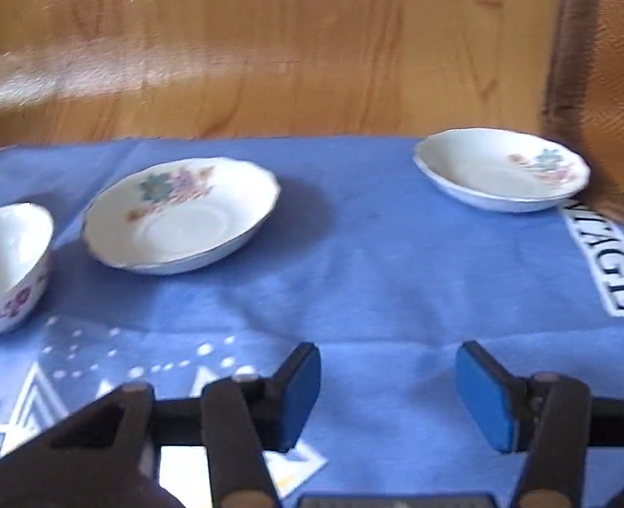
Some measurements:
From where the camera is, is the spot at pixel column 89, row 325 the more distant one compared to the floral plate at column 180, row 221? no
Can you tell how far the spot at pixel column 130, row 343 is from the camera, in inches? 8.7 in
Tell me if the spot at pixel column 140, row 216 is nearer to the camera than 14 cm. no
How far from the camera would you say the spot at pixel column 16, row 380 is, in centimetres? 20.1 cm
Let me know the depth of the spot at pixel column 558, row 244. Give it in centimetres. 26.0 cm
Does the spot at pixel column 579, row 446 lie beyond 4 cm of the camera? yes
